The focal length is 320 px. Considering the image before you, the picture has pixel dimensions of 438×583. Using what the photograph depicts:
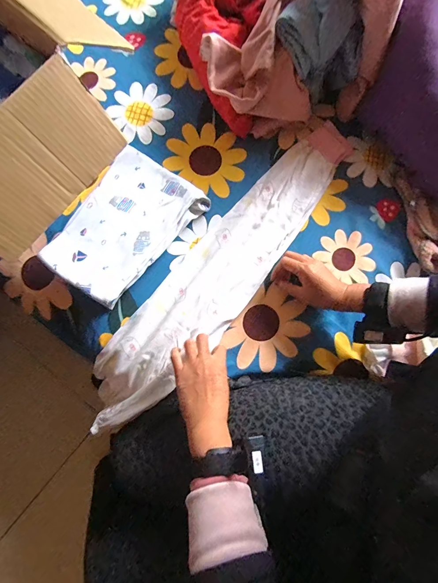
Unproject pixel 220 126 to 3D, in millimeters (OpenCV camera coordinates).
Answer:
(2, -320, 614)

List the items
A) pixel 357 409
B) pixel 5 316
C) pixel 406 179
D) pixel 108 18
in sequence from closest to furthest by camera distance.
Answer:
pixel 357 409
pixel 406 179
pixel 108 18
pixel 5 316

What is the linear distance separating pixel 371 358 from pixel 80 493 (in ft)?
4.441

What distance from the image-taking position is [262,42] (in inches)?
19.41

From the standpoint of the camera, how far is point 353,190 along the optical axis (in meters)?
0.594

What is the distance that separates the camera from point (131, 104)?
616 millimetres

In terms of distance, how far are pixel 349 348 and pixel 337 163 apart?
34.5 centimetres

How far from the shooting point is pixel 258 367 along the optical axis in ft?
1.767

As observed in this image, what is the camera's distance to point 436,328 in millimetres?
431

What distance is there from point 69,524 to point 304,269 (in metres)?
1.365

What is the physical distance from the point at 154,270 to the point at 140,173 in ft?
0.589

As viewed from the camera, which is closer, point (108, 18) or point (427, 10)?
point (427, 10)

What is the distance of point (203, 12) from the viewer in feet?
1.866

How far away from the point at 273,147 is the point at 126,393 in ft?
1.781

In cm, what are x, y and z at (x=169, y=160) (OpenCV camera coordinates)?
(-9.4, -25.1, 60.6)

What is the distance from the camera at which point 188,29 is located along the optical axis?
58.9 cm

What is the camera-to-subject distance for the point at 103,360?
0.549 m

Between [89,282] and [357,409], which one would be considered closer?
[357,409]

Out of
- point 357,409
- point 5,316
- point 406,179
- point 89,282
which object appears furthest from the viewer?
point 5,316

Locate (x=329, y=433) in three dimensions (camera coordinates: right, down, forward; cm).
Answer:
(14.7, 18.8, 41.9)

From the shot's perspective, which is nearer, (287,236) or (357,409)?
(357,409)

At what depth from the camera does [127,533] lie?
0.463 m

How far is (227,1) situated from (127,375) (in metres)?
0.703
